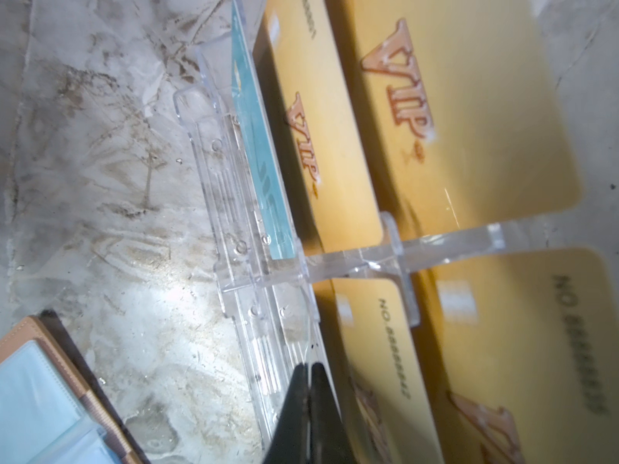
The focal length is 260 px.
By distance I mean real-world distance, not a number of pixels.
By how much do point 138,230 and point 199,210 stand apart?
4.2 centimetres

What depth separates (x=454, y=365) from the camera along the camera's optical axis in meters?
0.071

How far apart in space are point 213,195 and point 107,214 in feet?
0.233

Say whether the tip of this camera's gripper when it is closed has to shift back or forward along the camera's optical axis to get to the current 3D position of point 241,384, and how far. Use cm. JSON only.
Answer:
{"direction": "forward", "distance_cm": 6.5}

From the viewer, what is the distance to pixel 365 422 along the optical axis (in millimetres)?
90

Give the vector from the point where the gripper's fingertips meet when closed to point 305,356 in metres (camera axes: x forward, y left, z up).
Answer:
(0.062, 0.002, -0.020)

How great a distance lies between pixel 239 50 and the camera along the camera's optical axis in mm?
96

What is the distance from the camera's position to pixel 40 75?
0.173 metres

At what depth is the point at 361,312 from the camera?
80 mm

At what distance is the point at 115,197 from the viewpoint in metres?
0.168

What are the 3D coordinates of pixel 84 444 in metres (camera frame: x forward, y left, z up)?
(0.159, 0.136, -0.120)

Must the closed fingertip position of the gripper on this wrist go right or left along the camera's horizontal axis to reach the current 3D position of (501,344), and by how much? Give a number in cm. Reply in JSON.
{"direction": "right", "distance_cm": 4.5}

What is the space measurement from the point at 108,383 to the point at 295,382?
156mm

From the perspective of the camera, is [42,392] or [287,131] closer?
[287,131]

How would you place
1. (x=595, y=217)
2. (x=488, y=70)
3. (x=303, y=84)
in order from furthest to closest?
1. (x=595, y=217)
2. (x=303, y=84)
3. (x=488, y=70)

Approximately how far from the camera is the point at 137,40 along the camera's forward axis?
0.168 m

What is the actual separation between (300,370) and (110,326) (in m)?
0.147

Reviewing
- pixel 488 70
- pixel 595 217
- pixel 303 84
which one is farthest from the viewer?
pixel 595 217

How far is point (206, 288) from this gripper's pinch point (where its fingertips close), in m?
0.094

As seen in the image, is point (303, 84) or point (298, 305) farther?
point (298, 305)

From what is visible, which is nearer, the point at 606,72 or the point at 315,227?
the point at 315,227

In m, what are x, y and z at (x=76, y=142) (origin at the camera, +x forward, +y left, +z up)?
(0.170, 0.152, 0.055)

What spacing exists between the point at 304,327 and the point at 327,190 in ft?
0.327

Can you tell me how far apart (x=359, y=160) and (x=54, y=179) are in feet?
0.684

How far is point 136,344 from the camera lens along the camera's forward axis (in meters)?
0.165

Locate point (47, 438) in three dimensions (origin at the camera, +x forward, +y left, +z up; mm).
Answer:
(159, 159, -117)

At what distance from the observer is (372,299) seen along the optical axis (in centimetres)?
7.4
